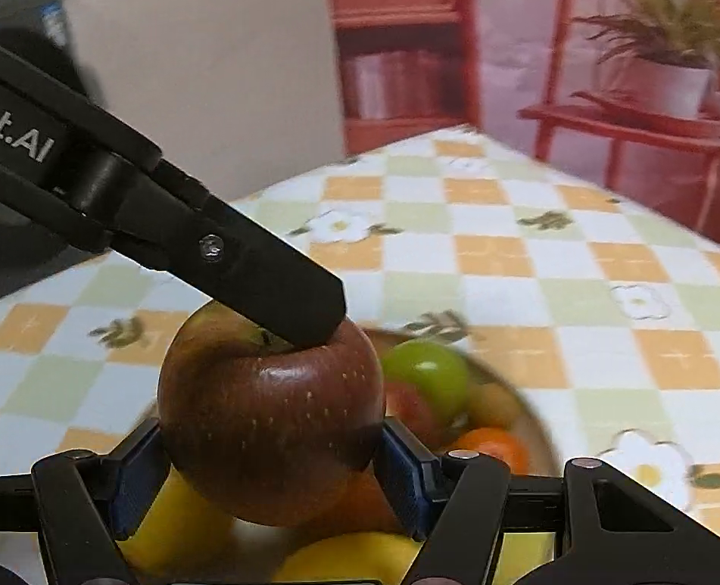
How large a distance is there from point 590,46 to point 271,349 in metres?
0.814

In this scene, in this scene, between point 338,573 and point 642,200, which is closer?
point 338,573

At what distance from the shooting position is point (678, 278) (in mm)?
383

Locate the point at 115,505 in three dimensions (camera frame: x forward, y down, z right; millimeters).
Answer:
(90, 39, -43)

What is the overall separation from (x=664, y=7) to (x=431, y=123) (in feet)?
1.393

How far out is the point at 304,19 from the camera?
103.2 centimetres

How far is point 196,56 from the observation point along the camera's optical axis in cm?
109.7

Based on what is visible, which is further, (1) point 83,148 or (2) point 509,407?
(2) point 509,407

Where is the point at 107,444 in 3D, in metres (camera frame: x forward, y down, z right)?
(0.272, 0.082, -0.133)

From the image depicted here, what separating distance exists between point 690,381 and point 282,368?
0.284m

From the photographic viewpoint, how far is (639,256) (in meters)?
0.407

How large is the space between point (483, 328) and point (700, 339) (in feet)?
0.503

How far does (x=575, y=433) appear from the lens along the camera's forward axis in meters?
0.273

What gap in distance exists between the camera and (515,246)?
42.2cm

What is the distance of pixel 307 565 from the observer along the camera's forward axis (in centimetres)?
16.8

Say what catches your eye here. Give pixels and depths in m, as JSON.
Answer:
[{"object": "red apple", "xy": [272, 417], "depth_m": 0.114}]

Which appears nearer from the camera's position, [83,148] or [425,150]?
[83,148]

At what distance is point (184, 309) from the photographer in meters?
0.367
